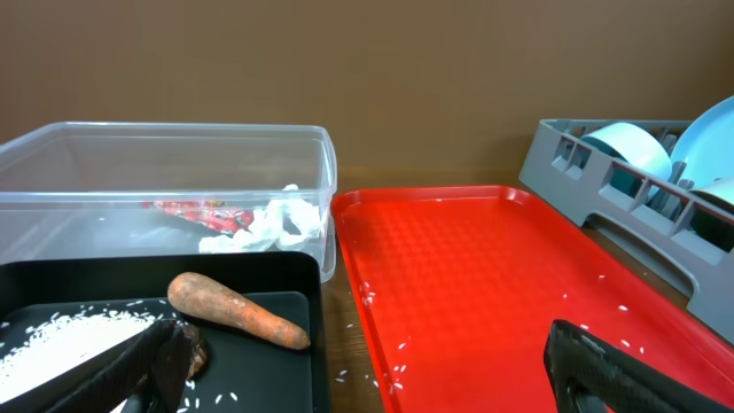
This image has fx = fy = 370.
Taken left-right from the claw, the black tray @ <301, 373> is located 49mm to the left.
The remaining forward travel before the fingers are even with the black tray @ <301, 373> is 125mm.
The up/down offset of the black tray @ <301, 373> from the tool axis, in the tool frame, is 163mm down.
